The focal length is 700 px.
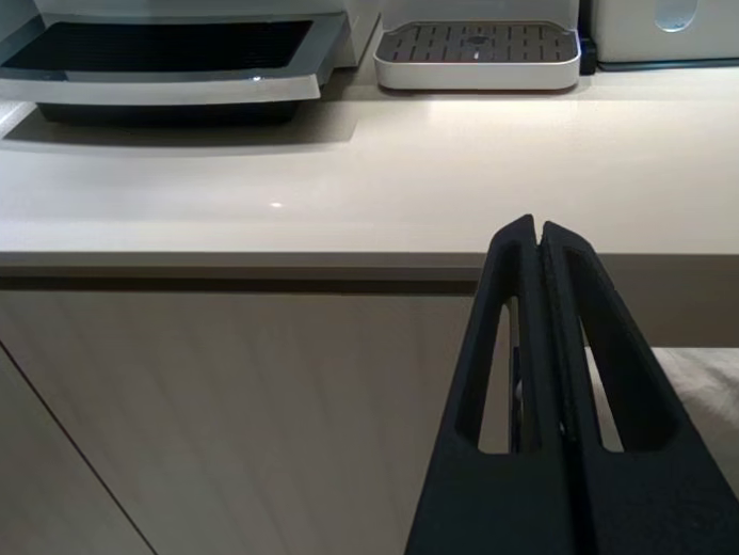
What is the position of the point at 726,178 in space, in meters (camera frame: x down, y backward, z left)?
(-0.075, -0.485, -0.269)

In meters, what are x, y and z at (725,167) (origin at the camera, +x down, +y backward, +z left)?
(-0.085, -0.497, -0.274)

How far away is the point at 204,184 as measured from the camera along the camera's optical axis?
0.559 metres

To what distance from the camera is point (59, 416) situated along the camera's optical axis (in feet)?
2.161

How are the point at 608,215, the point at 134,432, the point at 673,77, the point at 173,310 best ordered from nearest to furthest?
the point at 608,215
the point at 173,310
the point at 673,77
the point at 134,432

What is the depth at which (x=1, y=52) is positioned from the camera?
643 millimetres

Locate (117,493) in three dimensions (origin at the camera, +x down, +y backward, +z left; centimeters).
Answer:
(21.8, -74.5, 24.9)

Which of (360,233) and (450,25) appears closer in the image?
(360,233)

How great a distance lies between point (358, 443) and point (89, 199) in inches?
11.59

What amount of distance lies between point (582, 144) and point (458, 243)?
15.9 cm

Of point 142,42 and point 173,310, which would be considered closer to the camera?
point 173,310

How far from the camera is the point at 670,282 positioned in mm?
448

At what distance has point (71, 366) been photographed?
23.64 inches

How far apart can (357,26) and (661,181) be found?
32.9 cm

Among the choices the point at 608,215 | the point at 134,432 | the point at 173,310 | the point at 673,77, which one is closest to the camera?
the point at 608,215

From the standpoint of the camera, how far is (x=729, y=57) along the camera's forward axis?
61.4 cm

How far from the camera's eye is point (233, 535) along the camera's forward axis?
778 millimetres

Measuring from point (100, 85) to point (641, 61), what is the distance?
0.469 meters

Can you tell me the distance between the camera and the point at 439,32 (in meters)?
0.658

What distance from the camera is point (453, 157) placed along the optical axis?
0.547m

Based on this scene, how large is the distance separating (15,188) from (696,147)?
0.537 metres

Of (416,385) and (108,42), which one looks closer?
(416,385)

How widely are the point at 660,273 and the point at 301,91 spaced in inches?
12.13
